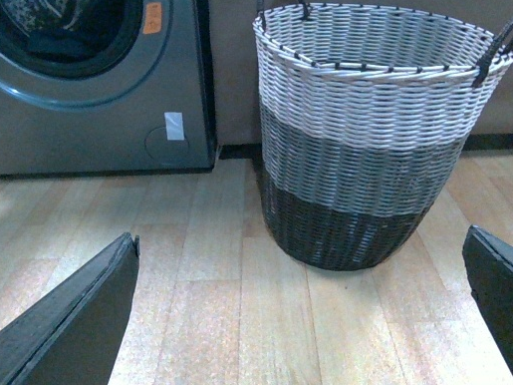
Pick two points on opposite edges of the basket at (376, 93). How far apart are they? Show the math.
Actual span ~ 54.1 cm
Edges: (349, 269), (394, 7)
Apparent span = sqrt((394 - 349)**2 + (269 - 7)**2) = 266 px
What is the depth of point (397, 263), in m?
0.787
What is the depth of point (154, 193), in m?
0.984
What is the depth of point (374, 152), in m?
0.601
